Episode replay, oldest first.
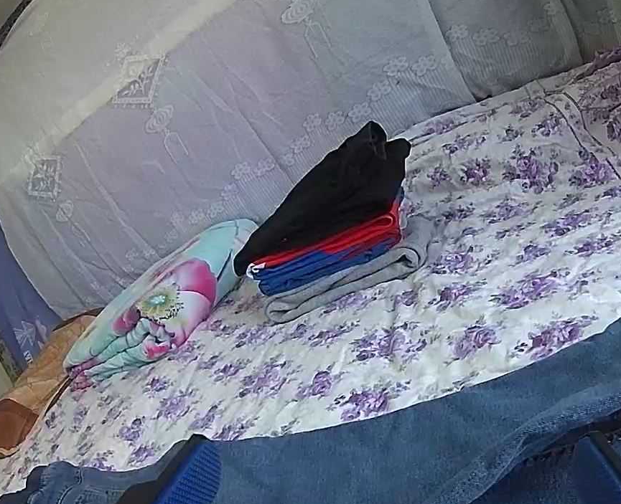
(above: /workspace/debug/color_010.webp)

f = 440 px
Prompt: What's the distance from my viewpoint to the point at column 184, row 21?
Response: 97.4 cm

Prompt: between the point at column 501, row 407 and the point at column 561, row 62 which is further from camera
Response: the point at column 561, row 62

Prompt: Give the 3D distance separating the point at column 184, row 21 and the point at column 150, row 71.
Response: 15.4 cm

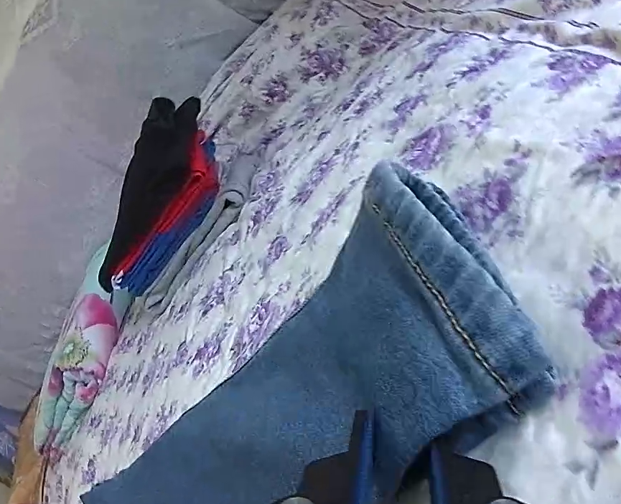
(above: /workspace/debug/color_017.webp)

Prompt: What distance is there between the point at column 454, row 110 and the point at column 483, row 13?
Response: 16.3 cm

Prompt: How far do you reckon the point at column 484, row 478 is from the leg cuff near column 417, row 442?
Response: 3.3 cm

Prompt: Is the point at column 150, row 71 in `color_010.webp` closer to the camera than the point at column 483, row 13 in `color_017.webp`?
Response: no

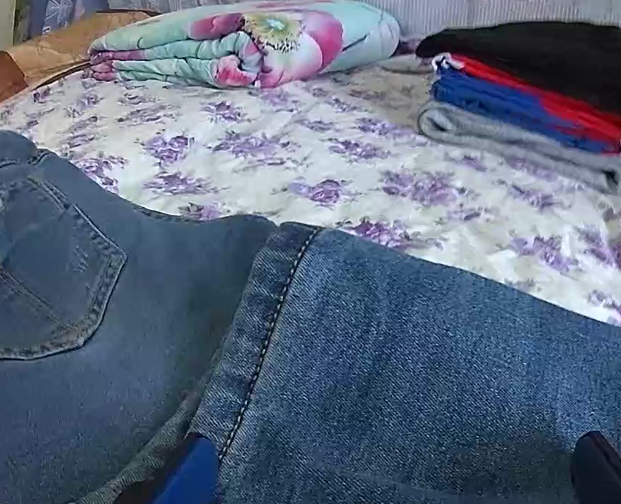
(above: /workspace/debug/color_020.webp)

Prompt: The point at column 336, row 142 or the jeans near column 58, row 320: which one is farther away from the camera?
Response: the point at column 336, row 142

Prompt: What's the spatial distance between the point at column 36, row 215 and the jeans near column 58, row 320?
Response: 7.2 cm

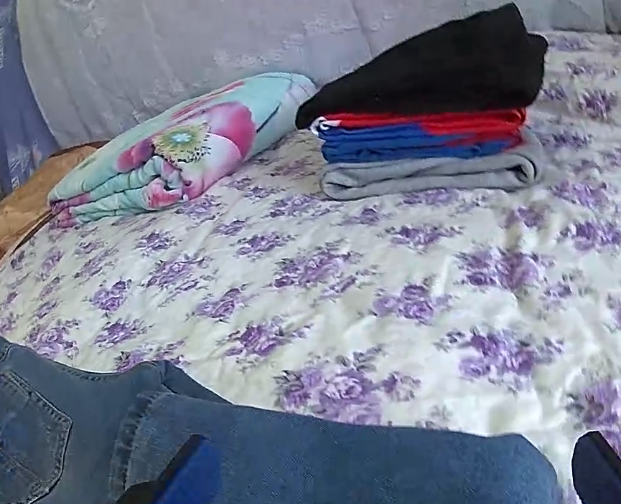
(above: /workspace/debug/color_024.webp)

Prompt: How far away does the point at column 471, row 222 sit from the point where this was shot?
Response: 36.4 cm

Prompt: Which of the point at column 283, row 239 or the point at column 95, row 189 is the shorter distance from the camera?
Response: the point at column 283, row 239

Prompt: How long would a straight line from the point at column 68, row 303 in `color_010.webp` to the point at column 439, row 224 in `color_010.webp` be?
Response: 126.4 cm

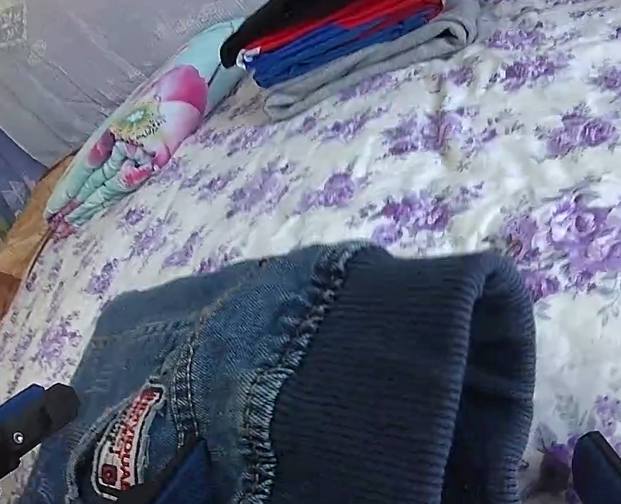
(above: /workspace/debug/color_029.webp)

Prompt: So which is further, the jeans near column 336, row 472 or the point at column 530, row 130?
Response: the point at column 530, row 130

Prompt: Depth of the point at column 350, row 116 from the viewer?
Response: 37.2 cm

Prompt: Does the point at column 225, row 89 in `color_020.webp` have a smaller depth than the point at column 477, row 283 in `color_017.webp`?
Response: no

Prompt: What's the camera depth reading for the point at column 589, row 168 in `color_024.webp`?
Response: 42.1 cm

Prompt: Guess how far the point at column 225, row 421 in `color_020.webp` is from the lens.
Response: 11.1 cm

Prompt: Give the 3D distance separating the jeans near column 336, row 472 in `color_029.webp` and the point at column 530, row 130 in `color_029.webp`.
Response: 22.4 cm

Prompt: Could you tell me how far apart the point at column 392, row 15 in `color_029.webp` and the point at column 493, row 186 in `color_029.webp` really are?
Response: 28.4 cm

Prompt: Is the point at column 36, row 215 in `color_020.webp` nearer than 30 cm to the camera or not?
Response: yes

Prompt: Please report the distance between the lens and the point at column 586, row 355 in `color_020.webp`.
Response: 11.1 cm

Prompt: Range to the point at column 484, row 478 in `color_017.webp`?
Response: 7.9 cm

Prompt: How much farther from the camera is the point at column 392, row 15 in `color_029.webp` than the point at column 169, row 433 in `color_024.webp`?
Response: 23.6 cm

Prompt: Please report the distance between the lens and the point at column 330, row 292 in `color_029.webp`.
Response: 10.0 cm

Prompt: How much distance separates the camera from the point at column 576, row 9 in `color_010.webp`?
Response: 68.1 cm

